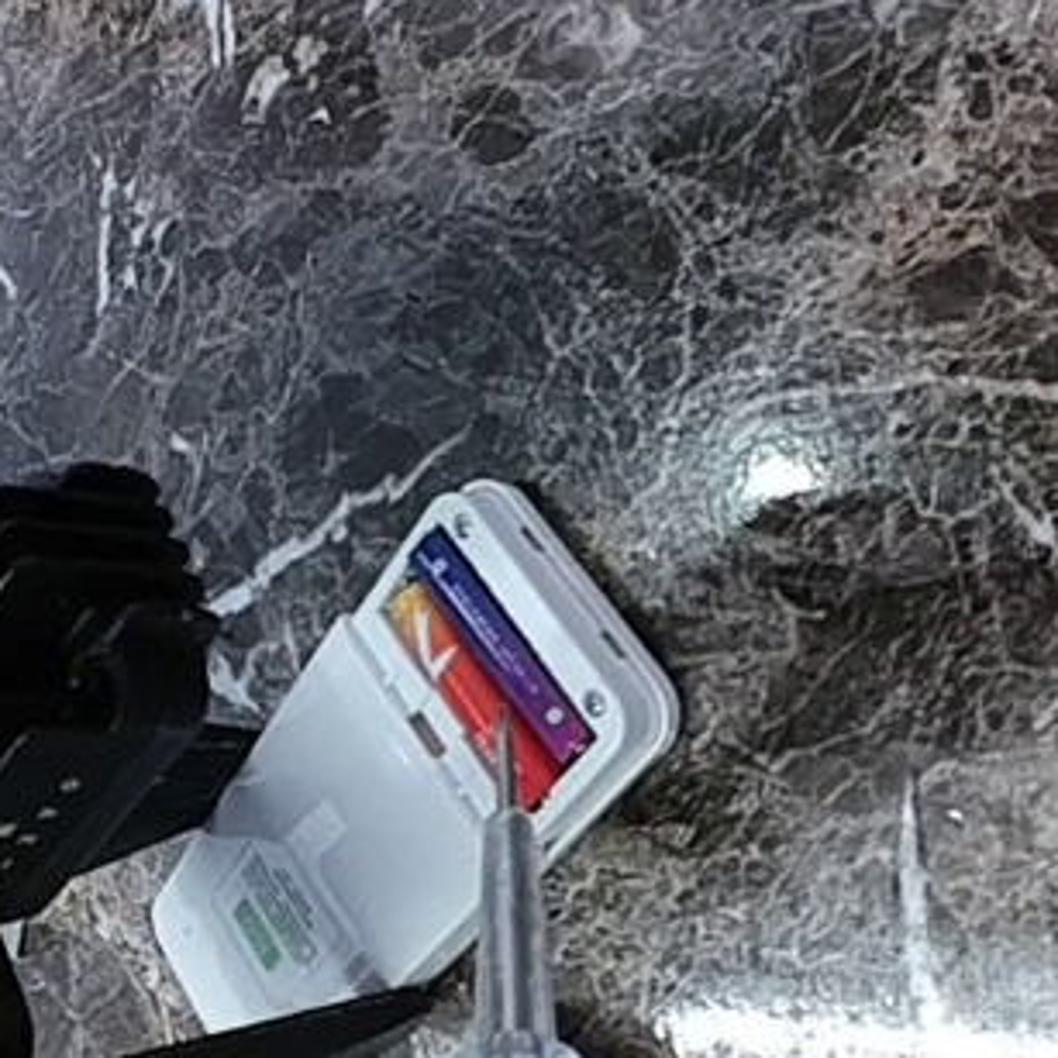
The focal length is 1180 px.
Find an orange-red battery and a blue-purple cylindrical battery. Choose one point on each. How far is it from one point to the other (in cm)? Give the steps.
Orange-red battery: pixel (439, 646), depth ≈ 18.9 cm
Blue-purple cylindrical battery: pixel (439, 563), depth ≈ 18.8 cm
Offset across the image ≈ 1.3 cm
Depth offset = 18.9 - 18.8 = 0.1 cm
Straight-line distance = √(offset across the image² + depth offset²) = √(1.3² + 0.1²) = 1.3 cm
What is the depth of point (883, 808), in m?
0.156
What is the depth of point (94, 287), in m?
0.280
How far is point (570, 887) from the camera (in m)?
0.195
